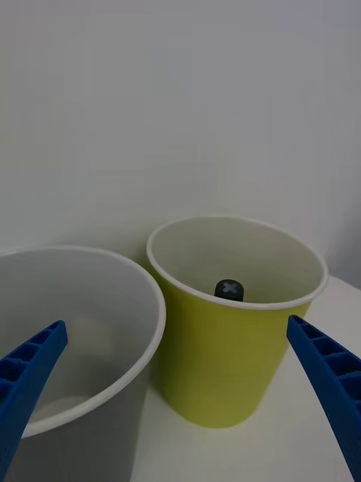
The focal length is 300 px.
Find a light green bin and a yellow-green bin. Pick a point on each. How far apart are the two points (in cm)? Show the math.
Light green bin: pixel (226, 376), depth ≈ 32.5 cm
Yellow-green bin: pixel (226, 361), depth ≈ 31.1 cm
Gap in the image plane ≈ 2.3 cm
Depth gap = 32.5 - 31.1 = 1.4 cm
Straight-line distance = √(gap in the image plane² + depth gap²) = √(2.3² + 1.4²) = 2.7 cm
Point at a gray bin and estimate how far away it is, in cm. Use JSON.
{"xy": [75, 355], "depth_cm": 35.4}
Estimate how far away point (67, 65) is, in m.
0.270
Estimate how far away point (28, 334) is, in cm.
32.9
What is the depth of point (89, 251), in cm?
31.6
